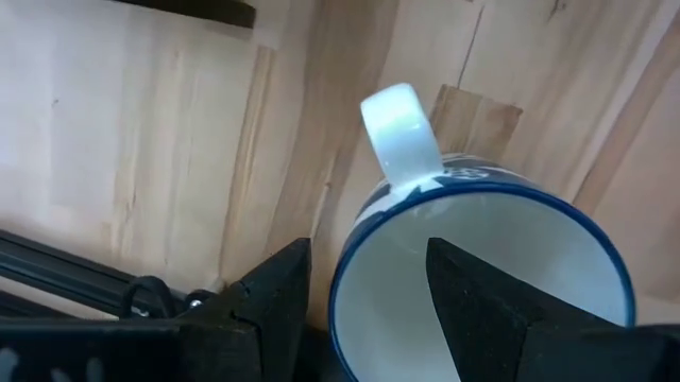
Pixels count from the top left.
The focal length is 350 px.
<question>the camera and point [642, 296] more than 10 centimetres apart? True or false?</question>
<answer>true</answer>
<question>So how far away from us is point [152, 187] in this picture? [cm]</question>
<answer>About 21.3 centimetres.</answer>
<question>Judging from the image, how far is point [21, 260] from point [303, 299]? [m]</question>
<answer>Estimated: 0.252 metres.</answer>
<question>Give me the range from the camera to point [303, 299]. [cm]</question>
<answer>9.2 centimetres from the camera.</answer>
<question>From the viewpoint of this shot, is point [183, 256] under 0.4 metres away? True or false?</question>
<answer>true</answer>
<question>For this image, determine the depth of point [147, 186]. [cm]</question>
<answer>Around 21.3 centimetres.</answer>
